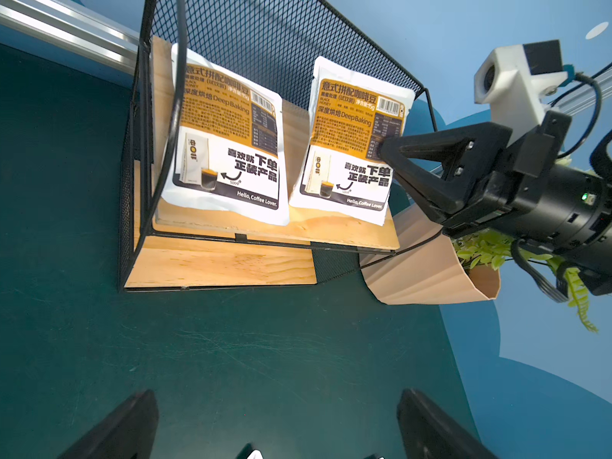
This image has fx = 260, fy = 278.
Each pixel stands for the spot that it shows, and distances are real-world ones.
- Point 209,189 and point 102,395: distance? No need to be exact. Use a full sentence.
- The Euclidean distance from point 209,189 to point 102,395 measures 22 centimeters.
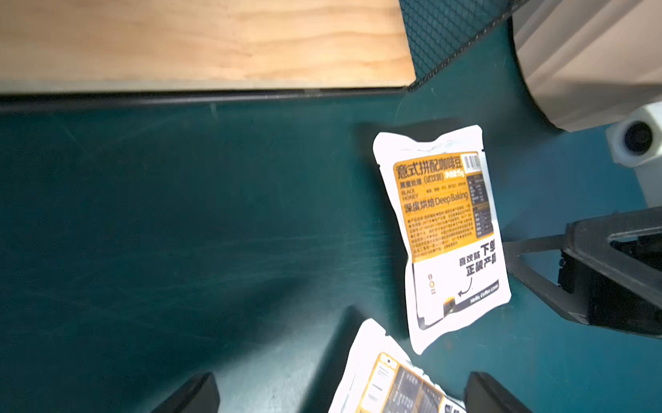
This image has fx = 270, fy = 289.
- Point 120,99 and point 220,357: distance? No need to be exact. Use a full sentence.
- The Euclidean distance from point 120,99 to point 220,357 measures 11 centimeters.
